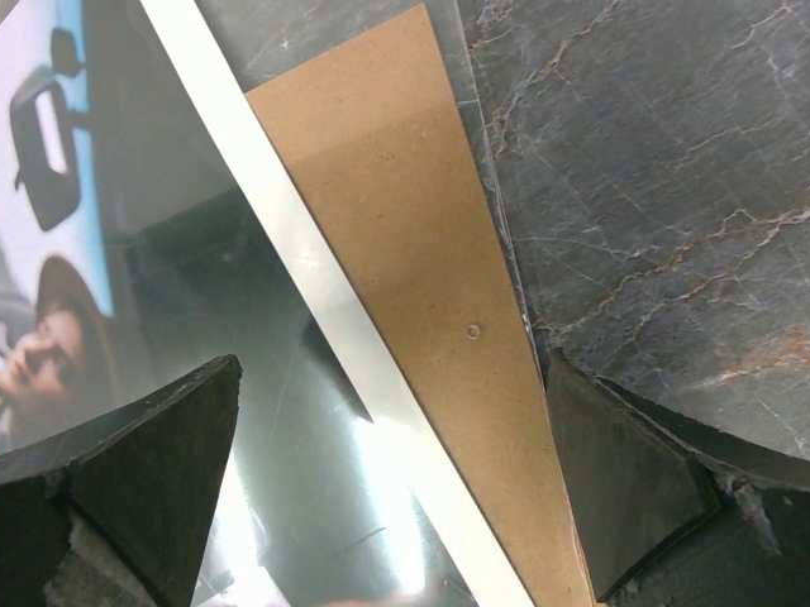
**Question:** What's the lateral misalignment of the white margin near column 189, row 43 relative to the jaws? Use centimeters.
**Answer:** 6.4 cm to the left

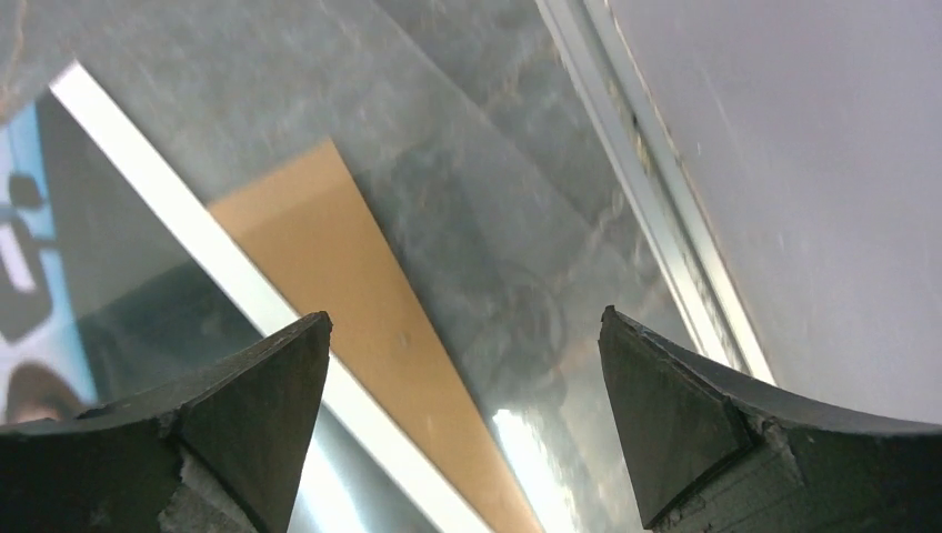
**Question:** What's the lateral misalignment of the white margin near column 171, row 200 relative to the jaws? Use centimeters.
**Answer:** 12.3 cm to the left

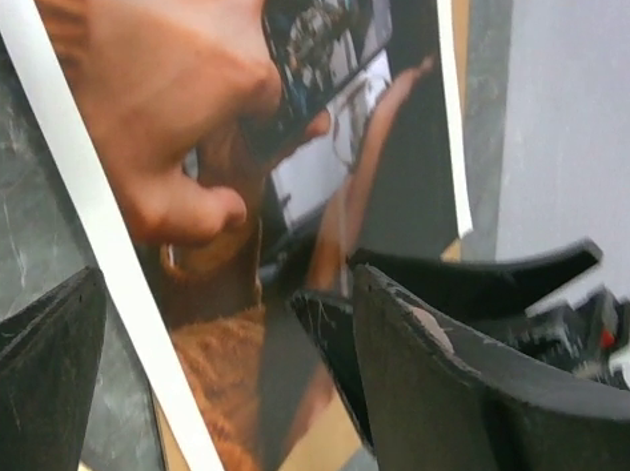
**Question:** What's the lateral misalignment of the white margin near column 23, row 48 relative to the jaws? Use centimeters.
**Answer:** 6.1 cm to the left

